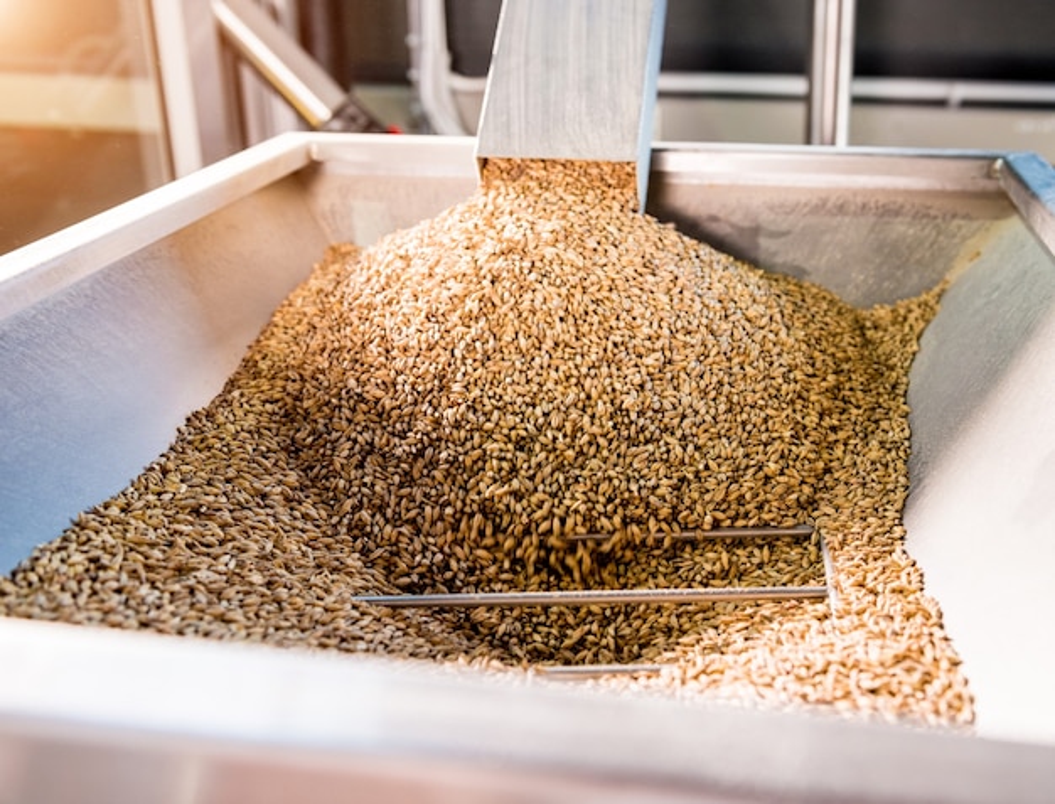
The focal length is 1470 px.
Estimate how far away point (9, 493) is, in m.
0.598
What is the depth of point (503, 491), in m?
0.663
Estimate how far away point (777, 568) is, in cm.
65.1
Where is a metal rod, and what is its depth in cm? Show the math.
Position in the image: (604, 597)
Edge pixels: (351, 600), (826, 590)
Size in the image = √((826 − 351)² + (600 − 590)²) = 475 px
Actual size ≈ 20.0 cm
Depth = focal length × actual size ÷ size in the image = 1470 × 20.0 ÷ 475 = 61.9 cm
